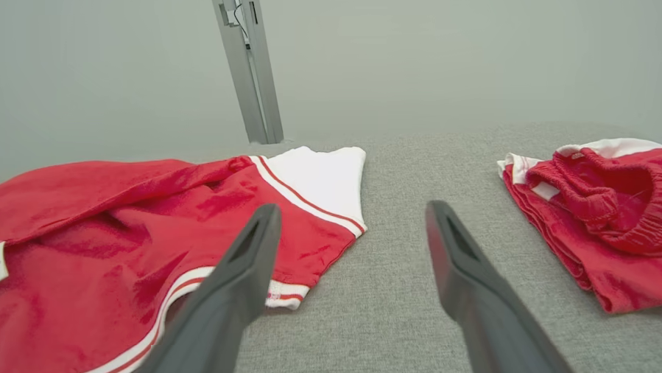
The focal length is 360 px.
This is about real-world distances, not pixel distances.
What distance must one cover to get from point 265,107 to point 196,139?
16.6 cm

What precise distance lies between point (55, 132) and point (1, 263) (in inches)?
26.24

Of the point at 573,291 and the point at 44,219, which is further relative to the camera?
the point at 44,219

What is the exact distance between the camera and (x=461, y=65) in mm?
669

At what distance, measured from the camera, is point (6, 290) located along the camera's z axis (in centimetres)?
23.1

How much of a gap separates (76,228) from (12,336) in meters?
0.082

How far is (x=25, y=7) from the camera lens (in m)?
0.634

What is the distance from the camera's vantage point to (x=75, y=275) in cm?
24.1

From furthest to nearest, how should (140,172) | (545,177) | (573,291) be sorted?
(140,172), (545,177), (573,291)

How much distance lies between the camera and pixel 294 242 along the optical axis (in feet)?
0.857

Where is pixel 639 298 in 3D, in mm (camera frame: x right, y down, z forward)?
(175, 64, 198)

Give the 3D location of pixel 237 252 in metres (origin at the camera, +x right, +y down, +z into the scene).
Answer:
(-0.023, 0.016, 0.090)

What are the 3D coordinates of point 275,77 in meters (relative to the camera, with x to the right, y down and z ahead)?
(-0.104, -0.208, 0.691)

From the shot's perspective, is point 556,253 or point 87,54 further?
point 87,54

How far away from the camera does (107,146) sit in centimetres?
77.7

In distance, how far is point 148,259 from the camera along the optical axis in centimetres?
23.3

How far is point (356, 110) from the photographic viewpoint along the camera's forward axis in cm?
72.0

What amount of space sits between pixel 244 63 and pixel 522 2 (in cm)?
50.4

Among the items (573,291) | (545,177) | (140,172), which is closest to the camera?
(573,291)

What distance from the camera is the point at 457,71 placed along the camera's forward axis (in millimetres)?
675

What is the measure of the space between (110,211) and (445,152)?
31.5cm

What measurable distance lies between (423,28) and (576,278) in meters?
0.537

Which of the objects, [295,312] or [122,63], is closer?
[295,312]
